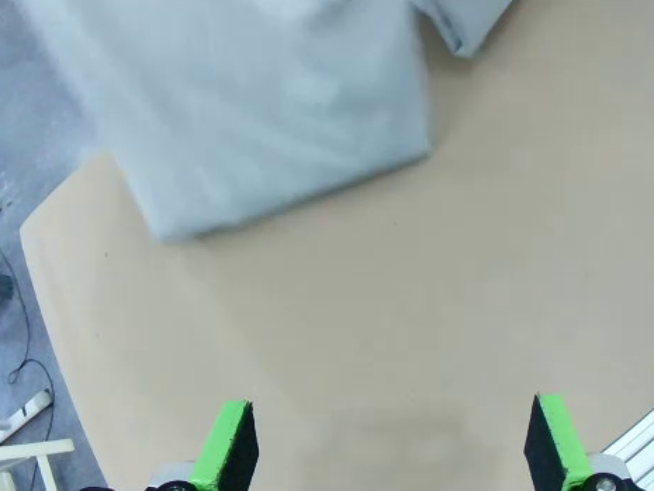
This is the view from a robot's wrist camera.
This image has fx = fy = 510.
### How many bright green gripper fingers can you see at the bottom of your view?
Two fingers

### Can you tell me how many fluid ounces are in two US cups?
There are 16 US fluid ounces in two US cups.

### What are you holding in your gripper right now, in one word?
Nothing

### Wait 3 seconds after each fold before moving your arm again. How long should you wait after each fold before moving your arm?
You should wait 3 seconds after each fold.

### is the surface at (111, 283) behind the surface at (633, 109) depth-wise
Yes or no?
Yes.

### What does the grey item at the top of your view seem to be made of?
It seems to be made of soft fabric.

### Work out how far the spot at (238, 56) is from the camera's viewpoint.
37.1 cm.

